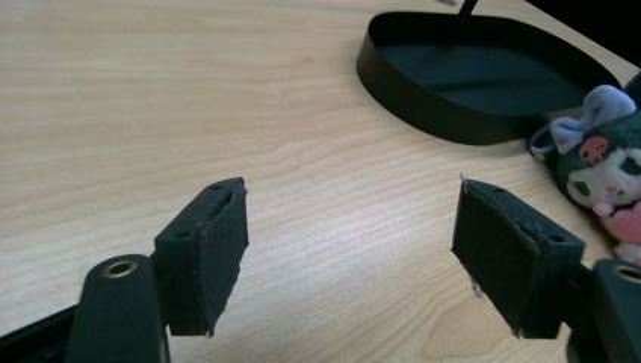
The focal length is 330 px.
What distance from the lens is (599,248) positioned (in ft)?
0.675

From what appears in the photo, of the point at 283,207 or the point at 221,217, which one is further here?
the point at 283,207

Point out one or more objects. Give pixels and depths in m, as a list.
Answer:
- tray wall [424, 114]: 0.235 m
- plush toy [605, 159]: 0.203 m

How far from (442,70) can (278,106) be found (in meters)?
0.181

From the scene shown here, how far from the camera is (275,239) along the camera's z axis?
0.155 metres

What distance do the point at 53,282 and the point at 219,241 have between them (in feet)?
0.291

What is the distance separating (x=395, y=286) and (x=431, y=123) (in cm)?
13.2

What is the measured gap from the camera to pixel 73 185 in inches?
5.81

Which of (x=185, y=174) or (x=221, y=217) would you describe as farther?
(x=185, y=174)

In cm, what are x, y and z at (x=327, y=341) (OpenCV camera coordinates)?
(0.3, 6.4, 13.0)

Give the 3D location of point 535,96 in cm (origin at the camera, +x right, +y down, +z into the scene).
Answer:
(22.1, -8.6, 33.0)

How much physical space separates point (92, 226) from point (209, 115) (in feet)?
0.295

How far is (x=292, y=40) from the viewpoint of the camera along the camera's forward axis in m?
0.288

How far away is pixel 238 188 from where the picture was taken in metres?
0.093

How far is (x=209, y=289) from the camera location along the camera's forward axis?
72 millimetres

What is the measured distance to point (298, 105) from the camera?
228 millimetres

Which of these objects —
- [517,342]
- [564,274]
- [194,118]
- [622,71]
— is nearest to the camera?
[564,274]

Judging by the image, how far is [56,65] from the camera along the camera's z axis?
19.5 cm
